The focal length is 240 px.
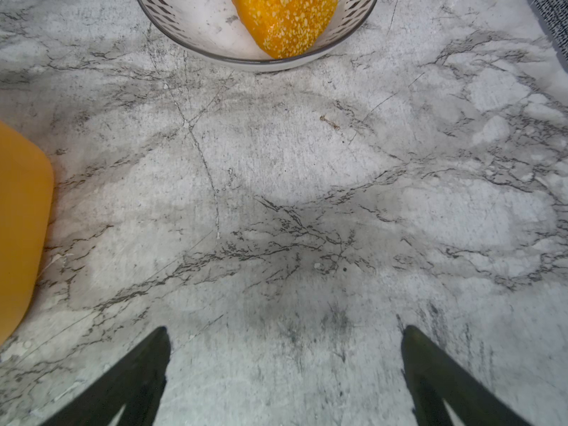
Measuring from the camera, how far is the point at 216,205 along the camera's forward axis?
182mm

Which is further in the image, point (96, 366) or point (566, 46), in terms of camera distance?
point (566, 46)

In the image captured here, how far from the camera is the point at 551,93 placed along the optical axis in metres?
0.213

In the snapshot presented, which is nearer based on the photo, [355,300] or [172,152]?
[355,300]

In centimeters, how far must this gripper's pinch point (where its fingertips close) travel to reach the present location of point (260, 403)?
8.2

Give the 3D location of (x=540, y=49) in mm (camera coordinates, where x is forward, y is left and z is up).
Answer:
(228, -252, 150)

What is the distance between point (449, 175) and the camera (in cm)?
19.0

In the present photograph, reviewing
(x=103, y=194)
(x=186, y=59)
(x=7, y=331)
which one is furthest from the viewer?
(x=186, y=59)

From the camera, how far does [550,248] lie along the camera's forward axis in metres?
0.176

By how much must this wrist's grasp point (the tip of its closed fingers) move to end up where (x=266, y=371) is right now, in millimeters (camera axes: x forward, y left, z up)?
(57, 13, -45)

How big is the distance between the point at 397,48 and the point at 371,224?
169mm

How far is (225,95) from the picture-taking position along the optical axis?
0.684 ft

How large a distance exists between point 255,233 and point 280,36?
0.132 m

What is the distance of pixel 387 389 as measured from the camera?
152 mm

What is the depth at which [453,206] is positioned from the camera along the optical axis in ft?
0.602

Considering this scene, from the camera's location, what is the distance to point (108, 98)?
206mm

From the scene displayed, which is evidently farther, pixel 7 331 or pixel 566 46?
pixel 566 46

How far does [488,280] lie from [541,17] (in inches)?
10.75

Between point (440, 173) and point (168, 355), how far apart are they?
213 millimetres

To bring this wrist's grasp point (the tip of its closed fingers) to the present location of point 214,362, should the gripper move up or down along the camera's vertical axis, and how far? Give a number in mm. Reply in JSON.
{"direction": "down", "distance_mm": 40}

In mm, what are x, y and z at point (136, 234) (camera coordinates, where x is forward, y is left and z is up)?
(176, 107, -14)

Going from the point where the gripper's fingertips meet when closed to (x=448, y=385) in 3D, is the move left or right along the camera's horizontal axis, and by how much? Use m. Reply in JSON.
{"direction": "right", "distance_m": 0.046}

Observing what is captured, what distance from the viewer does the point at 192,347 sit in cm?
15.7

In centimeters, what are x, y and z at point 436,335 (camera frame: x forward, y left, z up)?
(16.0, -10.2, -7.6)

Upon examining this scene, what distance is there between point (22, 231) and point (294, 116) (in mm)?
198

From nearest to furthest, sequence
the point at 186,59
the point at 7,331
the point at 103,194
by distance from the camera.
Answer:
the point at 7,331, the point at 103,194, the point at 186,59

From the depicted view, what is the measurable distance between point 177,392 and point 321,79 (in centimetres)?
24.7
